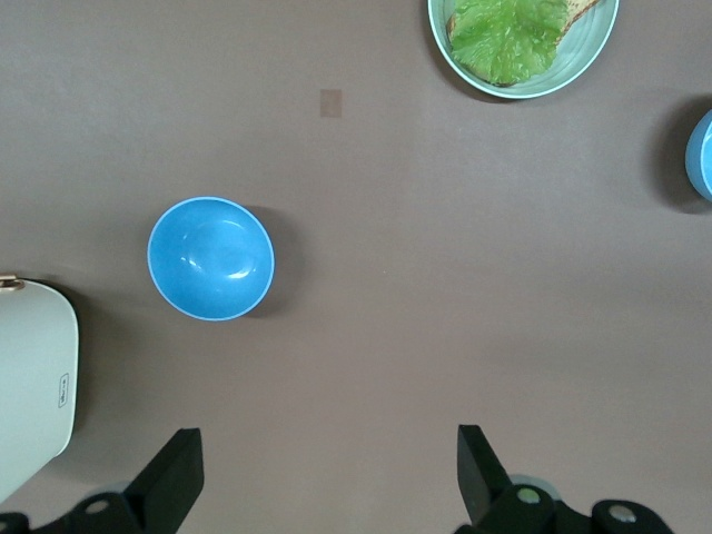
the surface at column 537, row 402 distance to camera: 55.7 cm
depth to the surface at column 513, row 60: 44.1 cm
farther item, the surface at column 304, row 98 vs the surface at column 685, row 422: the surface at column 685, row 422
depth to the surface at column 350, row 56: 46.6 cm
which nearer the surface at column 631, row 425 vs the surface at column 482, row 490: the surface at column 482, row 490
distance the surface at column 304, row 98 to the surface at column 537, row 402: 47.2 cm
